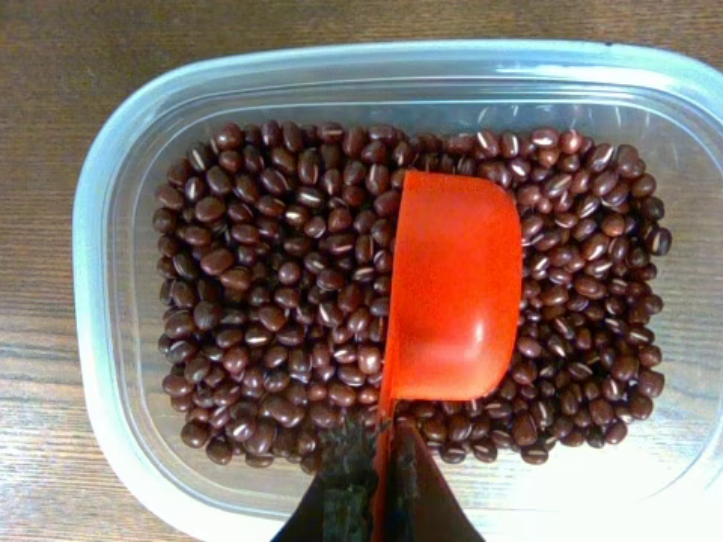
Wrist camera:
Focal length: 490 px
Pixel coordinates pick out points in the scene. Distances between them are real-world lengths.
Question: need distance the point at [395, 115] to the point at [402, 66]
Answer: 0.019 metres.

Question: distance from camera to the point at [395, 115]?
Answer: 0.121 metres.

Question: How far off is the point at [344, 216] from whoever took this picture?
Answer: 0.124 metres.

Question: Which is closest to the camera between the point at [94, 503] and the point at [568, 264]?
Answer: The point at [568, 264].

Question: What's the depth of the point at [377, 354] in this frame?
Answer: 0.127 metres.

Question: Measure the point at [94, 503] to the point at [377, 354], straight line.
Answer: 0.164 metres.

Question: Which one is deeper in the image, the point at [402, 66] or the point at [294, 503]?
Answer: The point at [294, 503].

